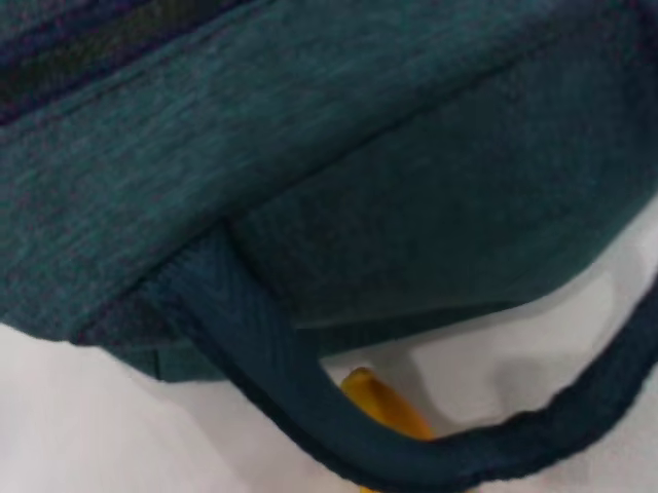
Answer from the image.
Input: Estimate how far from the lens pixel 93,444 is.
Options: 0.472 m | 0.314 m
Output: 0.314 m
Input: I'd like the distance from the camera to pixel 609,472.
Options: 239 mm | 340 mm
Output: 239 mm
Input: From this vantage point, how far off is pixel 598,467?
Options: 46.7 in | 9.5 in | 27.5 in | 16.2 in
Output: 9.5 in
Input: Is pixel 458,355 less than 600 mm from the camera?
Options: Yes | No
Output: Yes
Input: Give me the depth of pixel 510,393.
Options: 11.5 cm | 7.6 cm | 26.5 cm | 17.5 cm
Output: 26.5 cm
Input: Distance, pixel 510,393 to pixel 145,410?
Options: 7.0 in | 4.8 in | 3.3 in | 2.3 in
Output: 7.0 in
